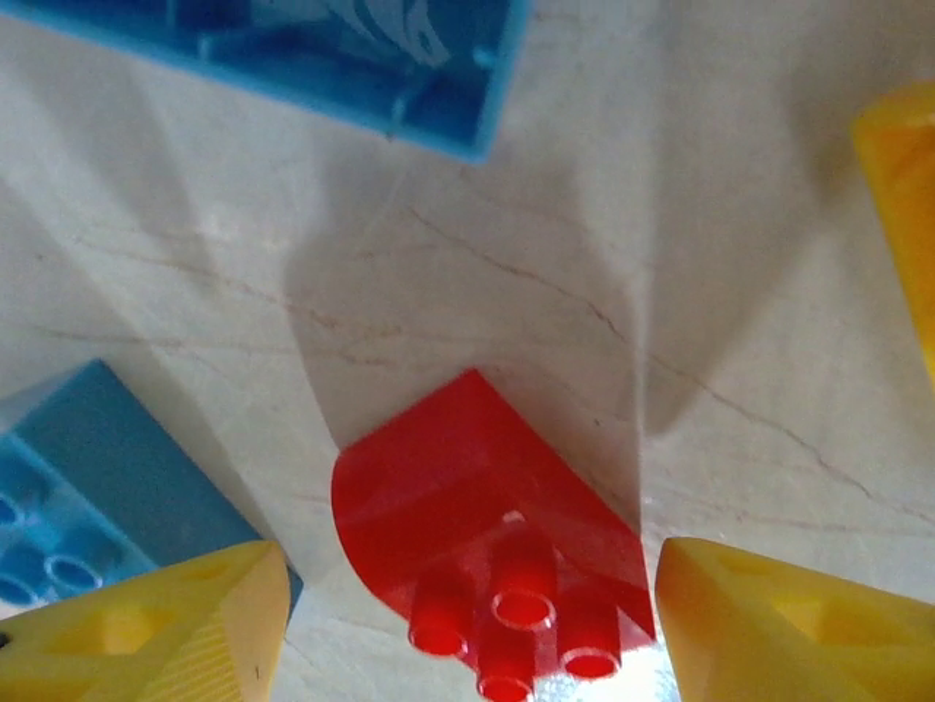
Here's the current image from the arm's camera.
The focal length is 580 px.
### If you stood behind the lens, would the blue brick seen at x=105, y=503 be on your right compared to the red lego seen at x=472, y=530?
no

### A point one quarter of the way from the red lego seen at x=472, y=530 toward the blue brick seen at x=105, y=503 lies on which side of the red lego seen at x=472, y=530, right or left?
left

